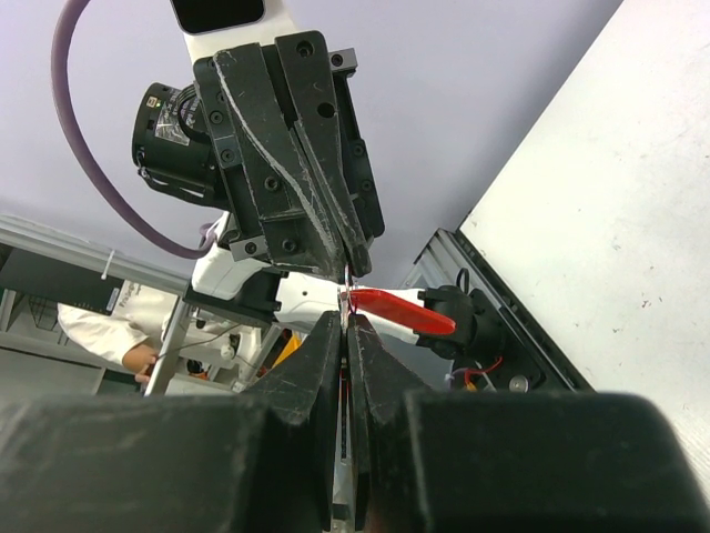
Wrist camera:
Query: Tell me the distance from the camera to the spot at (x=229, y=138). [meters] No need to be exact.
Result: 0.20 metres
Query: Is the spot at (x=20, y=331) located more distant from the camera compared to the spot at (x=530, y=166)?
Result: Yep
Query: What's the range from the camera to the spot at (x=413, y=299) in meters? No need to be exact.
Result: 0.58 metres
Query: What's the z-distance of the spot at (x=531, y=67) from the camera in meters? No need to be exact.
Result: 0.72 metres
